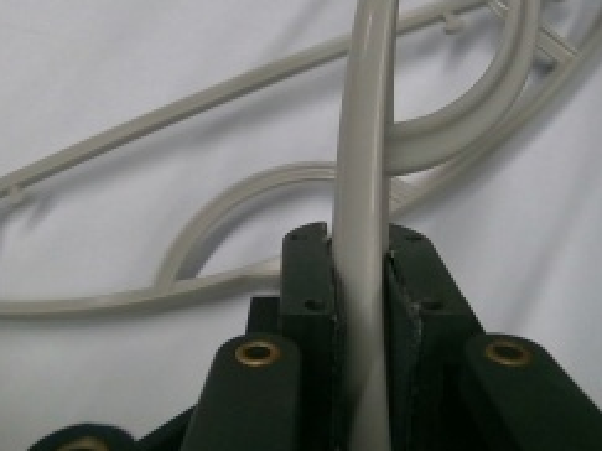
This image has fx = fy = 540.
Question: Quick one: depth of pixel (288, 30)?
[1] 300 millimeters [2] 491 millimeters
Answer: [1]

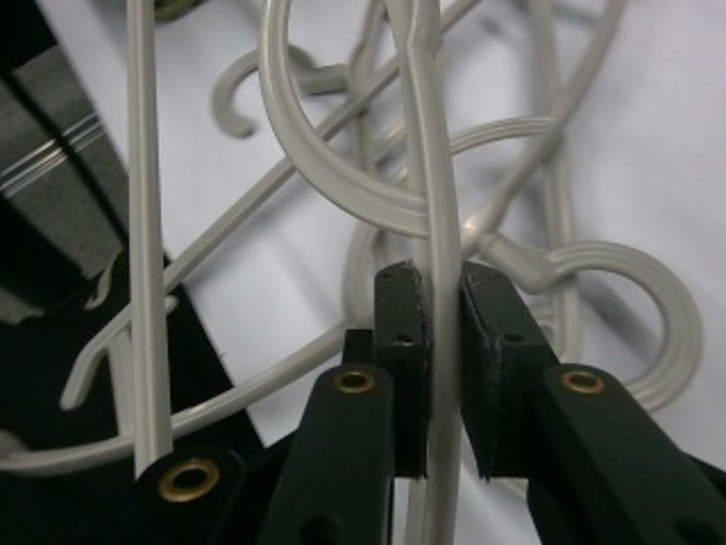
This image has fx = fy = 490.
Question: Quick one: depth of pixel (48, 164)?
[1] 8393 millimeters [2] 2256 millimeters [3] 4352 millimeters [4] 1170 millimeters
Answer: [4]

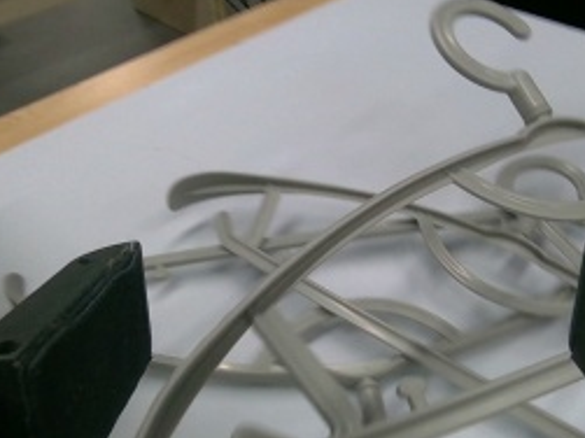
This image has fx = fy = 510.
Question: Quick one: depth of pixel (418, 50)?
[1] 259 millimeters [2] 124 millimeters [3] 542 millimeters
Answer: [3]

